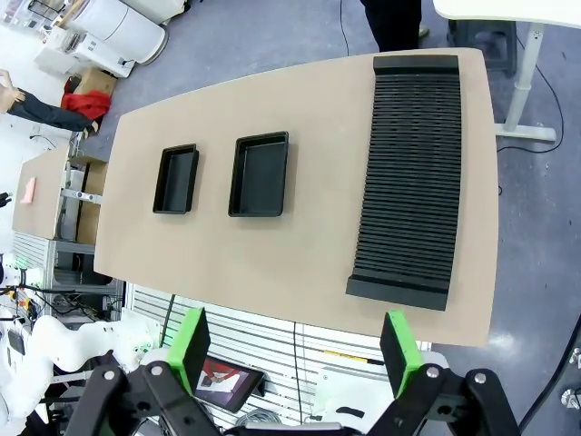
the depth at the point at (357, 373) in metres?
0.70 m
Please tell me the depth of the point at (62, 159) as seen from the camera. Give it in metres.
1.62 m
Quick one: depth of the point at (496, 190) in metres?
0.50 m
What depth would a depth sensor at the camera report for the point at (488, 365) in metres?
1.17 m
